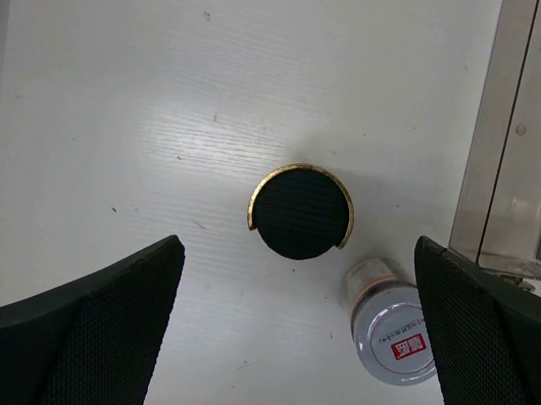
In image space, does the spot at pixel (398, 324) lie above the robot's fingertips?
No.
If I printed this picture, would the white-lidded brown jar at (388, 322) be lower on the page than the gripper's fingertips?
Yes.
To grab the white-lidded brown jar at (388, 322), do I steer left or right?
Right for the white-lidded brown jar at (388, 322).
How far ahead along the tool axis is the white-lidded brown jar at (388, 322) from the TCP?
The white-lidded brown jar at (388, 322) is 15mm ahead.
